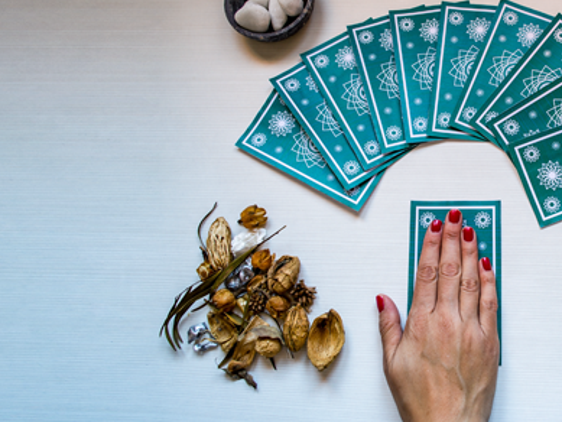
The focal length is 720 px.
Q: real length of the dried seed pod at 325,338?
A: 4.4 centimeters
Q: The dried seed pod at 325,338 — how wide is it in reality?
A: 2.5 centimeters
